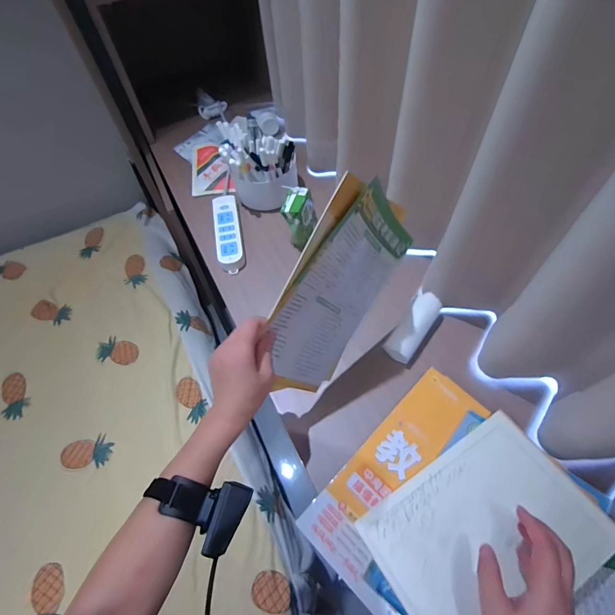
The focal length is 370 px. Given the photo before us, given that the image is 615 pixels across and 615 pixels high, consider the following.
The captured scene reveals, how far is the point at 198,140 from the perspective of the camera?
3.215 feet

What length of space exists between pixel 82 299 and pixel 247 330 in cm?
101.6

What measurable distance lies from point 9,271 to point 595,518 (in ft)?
5.32

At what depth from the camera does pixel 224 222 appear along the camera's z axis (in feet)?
2.61

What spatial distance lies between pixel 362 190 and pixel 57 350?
3.642 feet

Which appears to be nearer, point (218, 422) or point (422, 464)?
point (218, 422)

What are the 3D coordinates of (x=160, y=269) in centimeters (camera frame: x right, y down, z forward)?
(-50.0, -12.9, 127.5)

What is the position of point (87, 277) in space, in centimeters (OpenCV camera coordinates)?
(-73.2, -9.8, 124.5)

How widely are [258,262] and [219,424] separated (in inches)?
16.55

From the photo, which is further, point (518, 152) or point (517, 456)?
point (517, 456)

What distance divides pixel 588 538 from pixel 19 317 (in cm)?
145.2

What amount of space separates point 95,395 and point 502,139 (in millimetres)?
1102

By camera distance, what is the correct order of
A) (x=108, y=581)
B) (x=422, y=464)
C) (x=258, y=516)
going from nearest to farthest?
(x=108, y=581) → (x=422, y=464) → (x=258, y=516)

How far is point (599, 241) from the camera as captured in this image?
0.39 meters

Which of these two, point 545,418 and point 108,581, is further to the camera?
point 545,418

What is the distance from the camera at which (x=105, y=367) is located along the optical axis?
42.69 inches

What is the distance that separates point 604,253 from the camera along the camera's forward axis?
1.296ft

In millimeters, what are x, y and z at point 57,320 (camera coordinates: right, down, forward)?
(-783, 40, 1173)

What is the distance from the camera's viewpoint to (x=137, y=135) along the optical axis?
1.03 m

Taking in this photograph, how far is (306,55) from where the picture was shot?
69.4 centimetres

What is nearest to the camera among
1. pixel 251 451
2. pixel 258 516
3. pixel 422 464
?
pixel 422 464

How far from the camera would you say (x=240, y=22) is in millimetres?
1305

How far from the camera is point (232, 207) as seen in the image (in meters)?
0.82
